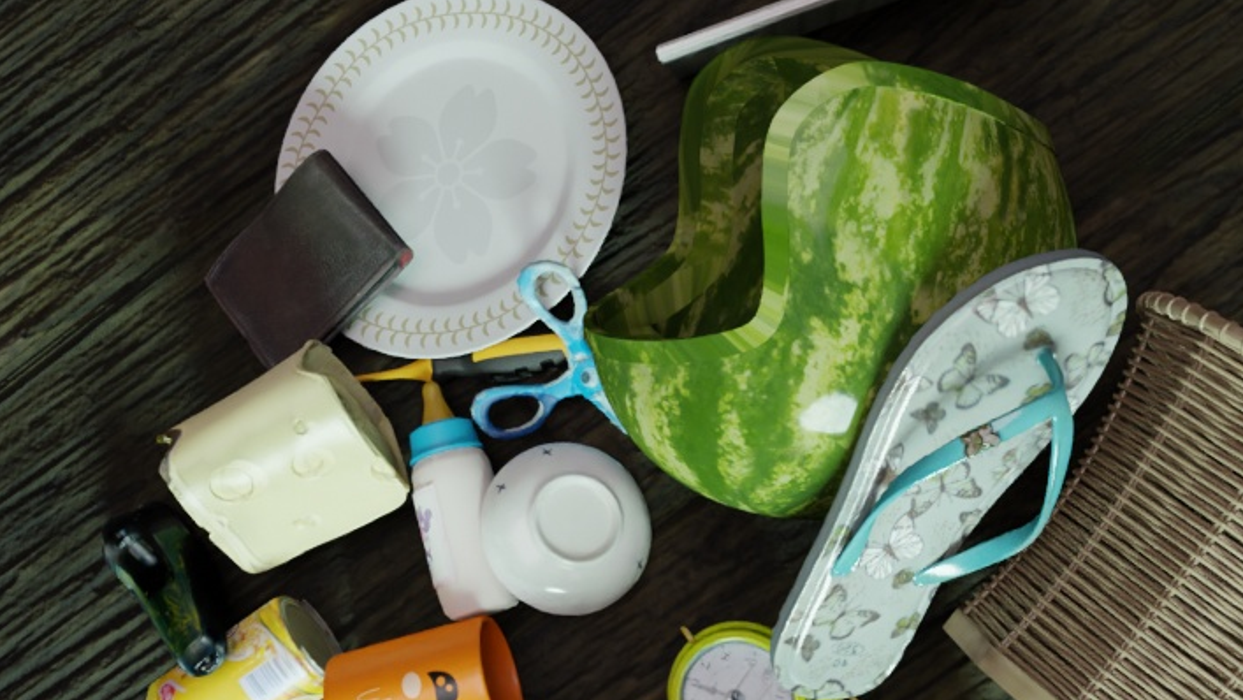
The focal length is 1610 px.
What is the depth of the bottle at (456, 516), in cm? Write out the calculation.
Edges: (436, 415), (472, 617)
Physical size parallel to the image plane ≈ 12.3 cm
Size in pixels = √((472 − 436)² + (617 − 415)²) = 205 px
Distance from the camera = focal length × physical size ÷ size in pixels = 1610 × 12.3 ÷ 205 = 96.6 cm
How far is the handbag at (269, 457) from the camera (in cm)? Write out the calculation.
Edges: (195, 523), (382, 409)
Physical size parallel to the image plane ≈ 13.1 cm
Size in pixels = √((382 − 195)² + (523 − 409)²) = 219 px
Distance from the camera = focal length × physical size ÷ size in pixels = 1610 × 13.1 ÷ 219 = 96.3 cm
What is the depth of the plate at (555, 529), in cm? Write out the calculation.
Edges: (566, 442), (566, 615)
Physical size parallel to the image plane ≈ 10.1 cm
Size in pixels = 615 − 442 = 173 px
Distance from the camera = focal length × physical size ÷ size in pixels = 1610 × 10.1 ÷ 173 = 94.0 cm
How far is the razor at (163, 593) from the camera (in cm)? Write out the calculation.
Edges: (119, 516), (220, 663)
Physical size parallel to the image plane ≈ 10.8 cm
Size in pixels = √((220 − 119)² + (663 − 516)²) = 178 px
Distance from the camera = focal length × physical size ÷ size in pixels = 1610 × 10.8 ÷ 178 = 97.7 cm
